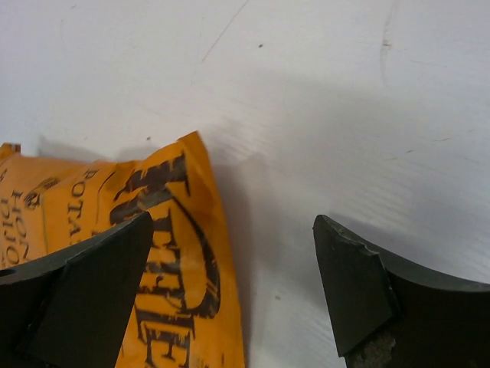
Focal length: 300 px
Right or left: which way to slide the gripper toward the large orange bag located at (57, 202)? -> left
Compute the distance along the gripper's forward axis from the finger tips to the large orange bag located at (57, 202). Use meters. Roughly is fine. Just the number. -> 0.04
